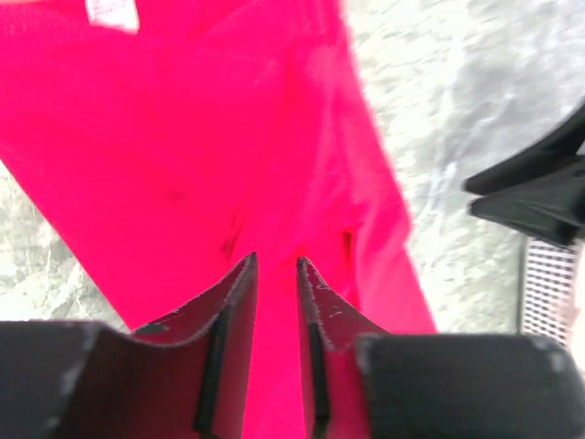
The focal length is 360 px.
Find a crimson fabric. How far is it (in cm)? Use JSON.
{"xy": [196, 142], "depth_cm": 23.4}
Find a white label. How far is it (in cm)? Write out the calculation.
Pixel: (119, 14)
Endpoints: (88, 16), (138, 16)
Size in pixels = 138 - 88 = 50 px
Real size ~ 2.6 cm
Depth = focal length * real size / size in pixels = 360 * 2.6 / 50 = 18.7 cm
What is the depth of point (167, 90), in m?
0.22
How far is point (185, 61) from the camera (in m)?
0.22
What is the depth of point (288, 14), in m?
0.25
